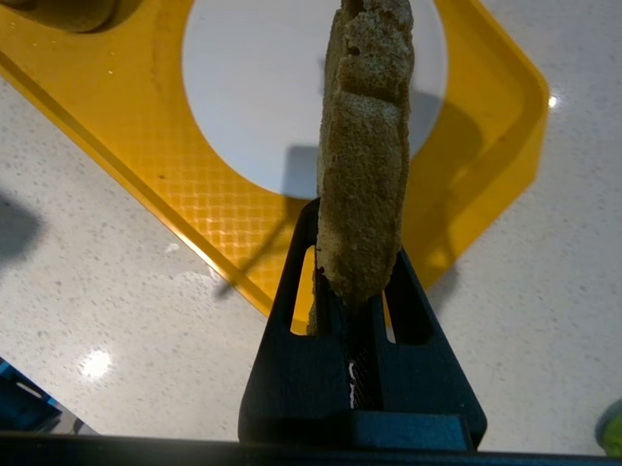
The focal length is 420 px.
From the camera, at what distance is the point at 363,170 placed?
0.08 meters

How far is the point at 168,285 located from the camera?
352 mm

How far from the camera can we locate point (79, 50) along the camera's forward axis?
1.042ft

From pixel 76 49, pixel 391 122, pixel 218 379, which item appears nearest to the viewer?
pixel 391 122

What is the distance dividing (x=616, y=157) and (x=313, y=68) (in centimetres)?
28.0

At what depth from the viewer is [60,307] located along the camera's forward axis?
1.135 ft

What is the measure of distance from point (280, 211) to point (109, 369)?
202 mm

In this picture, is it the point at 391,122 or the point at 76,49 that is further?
the point at 76,49

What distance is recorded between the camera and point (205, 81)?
12.40 inches

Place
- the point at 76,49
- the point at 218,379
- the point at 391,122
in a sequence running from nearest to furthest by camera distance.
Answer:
the point at 391,122, the point at 76,49, the point at 218,379

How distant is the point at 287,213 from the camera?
350 millimetres

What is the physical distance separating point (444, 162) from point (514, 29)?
0.12m

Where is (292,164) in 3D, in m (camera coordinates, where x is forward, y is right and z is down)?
(0.333, -0.015, -0.054)

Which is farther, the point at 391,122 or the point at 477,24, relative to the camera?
the point at 477,24

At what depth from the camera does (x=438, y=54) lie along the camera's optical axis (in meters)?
0.33

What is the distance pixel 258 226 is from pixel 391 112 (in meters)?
0.28

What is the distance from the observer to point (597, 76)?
1.192 ft

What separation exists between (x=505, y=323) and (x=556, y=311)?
4.9 cm

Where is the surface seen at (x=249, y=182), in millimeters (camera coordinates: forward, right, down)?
(344, -50, -42)

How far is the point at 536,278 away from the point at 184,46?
35.4cm

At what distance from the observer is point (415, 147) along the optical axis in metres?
0.33

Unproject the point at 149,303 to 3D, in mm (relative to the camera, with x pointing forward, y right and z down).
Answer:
(352, -137, 60)
